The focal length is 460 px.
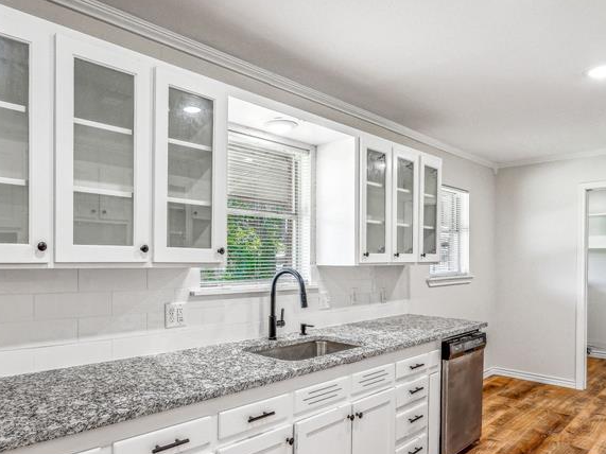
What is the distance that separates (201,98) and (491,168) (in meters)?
4.64

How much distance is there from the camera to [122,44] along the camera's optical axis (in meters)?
2.21

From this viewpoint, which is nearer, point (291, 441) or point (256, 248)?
point (291, 441)

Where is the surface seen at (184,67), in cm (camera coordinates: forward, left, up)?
(249, 65, 85)

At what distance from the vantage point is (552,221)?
5558mm

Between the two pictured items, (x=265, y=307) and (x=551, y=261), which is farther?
(x=551, y=261)

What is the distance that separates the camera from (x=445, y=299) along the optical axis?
4.87 meters

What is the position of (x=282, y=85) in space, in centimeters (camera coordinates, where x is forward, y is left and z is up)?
(306, 15, 90)

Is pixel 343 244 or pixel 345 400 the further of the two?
pixel 343 244

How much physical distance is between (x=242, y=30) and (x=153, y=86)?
71 centimetres

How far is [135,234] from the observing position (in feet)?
5.96

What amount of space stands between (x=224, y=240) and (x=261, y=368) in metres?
0.63

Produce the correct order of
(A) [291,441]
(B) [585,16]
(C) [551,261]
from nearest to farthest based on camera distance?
(A) [291,441] → (B) [585,16] → (C) [551,261]

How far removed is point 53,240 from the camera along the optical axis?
157 centimetres

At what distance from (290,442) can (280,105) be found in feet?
5.66

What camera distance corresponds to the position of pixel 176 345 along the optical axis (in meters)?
2.29

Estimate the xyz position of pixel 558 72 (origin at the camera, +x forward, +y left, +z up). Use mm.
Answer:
(3193, -1545, 931)

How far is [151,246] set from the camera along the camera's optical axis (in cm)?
187

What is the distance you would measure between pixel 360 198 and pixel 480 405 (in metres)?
1.92

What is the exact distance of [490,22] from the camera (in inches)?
98.6

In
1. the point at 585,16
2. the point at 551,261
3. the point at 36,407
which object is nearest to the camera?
the point at 36,407

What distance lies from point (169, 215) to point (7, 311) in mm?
760

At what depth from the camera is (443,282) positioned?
4817 millimetres
